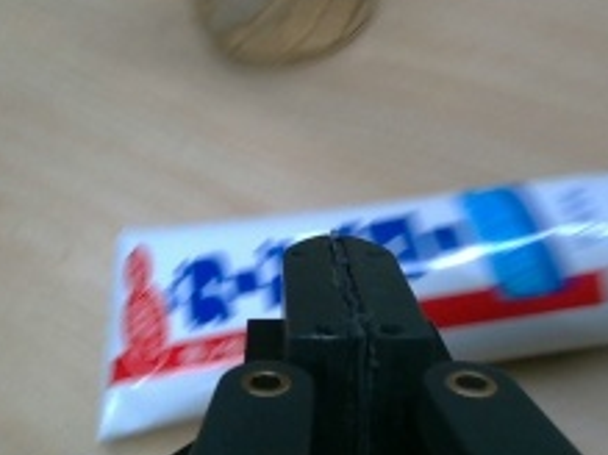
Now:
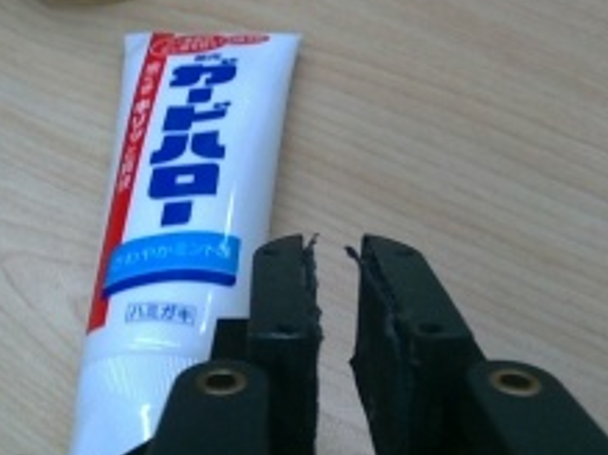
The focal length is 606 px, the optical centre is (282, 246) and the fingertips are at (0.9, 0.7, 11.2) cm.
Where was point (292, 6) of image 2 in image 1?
[493, 66]
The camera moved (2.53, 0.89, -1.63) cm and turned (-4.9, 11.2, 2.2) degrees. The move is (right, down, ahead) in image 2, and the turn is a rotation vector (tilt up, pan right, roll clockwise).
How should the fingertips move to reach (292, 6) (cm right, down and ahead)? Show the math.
Match in image 1: (493, 66)
Lens distortion: small
With the camera's turn undone = (493, 66) rotated by (4.9, -11.2, -2.2) degrees = (363, 12)
Parallax in x = 363 - 292 = 71 px
Pixels from centre = 363 - 282 = 81 px
Depth = (focal length * move right - pixels from centre * move ahead) / parallax = (606 * 2.53 - 81 * (-1.63)) / 71 = (1533.18 - (-132.03)) / 71 = 1665.21 / 71 = 23.5 cm
Right of the camera = (x - centre x) * depth / focal length = (292 - 282) * 23.5 / 606 = 0.4 cm
Down from the camera = (y - centre y) * depth / focal length = (6 - 246) * 23.5 / 606 = -9.3 cm
From the fingertips = (right, down, depth) - fingertips = (0.4, -9.3, 23.5) - (0.9, 0.7, 11.2) = (-0.5, -10.0, 12.3) cm
Would the fingertips close on that exact spot? no
